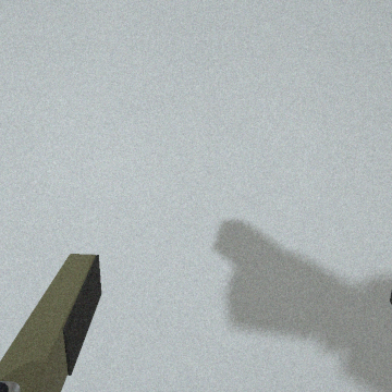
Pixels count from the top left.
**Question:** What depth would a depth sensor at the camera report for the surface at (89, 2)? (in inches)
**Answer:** 8.7 inches

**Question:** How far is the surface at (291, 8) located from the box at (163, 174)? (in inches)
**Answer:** 4.1 inches

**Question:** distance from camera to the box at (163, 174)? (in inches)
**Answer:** 8.4 inches

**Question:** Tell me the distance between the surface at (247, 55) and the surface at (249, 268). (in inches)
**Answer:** 3.8 inches

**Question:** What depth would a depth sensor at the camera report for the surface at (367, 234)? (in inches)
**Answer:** 8.9 inches

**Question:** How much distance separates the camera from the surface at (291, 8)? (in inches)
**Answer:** 9.3 inches

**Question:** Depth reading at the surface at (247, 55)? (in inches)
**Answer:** 9.0 inches

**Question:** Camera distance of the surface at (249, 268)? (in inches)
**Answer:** 8.5 inches

